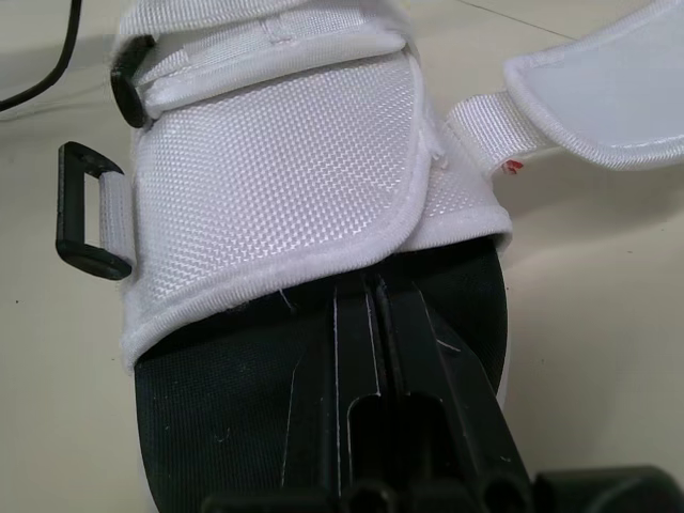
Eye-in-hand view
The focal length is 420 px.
How far is the point at (x=529, y=322) from me, looking through this camera? I need it in cm.
=> 11.9
Camera distance of the point at (x=420, y=139)? I need it in cm.
=> 9.7
What's the straight distance from the point at (x=201, y=430) over to the point at (x=529, y=322)? I need it in cm.
=> 9.1
How far off is the point at (x=185, y=481) from whoever took this picture? I need it in cm.
=> 8.4
Which one's nearer, the point at (x=588, y=261) or the point at (x=201, y=430)?
=> point at (x=201, y=430)
Can you tell how far the point at (x=300, y=89) is from the camera? I need it in cm.
=> 10.2
Find the distance between the point at (x=153, y=292) and the camera. I need it in cm.
=> 9.0
